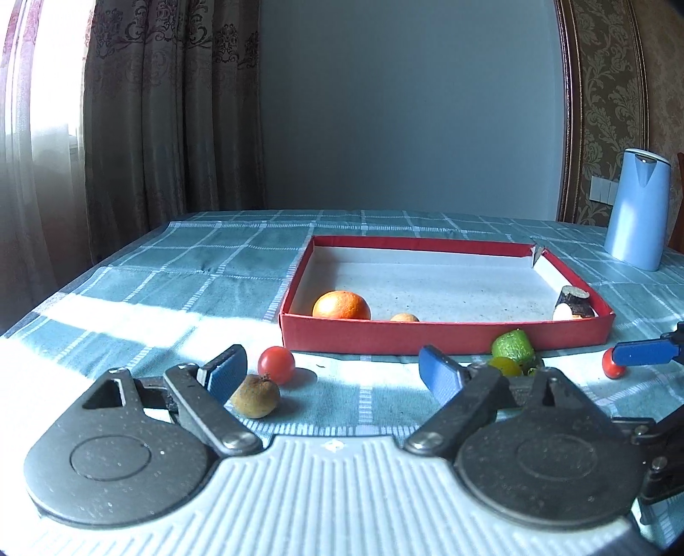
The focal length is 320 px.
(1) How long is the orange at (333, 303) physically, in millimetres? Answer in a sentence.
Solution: At full length, the orange at (333, 303) measures close to 40 millimeters.
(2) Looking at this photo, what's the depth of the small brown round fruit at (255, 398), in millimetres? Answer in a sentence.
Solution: The depth at the small brown round fruit at (255, 398) is 171 millimeters.
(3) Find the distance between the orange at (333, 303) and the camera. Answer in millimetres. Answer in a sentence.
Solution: In this image, the depth of the orange at (333, 303) is roughly 236 millimeters.
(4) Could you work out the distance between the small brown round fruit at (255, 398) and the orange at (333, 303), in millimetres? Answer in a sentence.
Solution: The Euclidean distance from the small brown round fruit at (255, 398) to the orange at (333, 303) measures 94 millimeters.
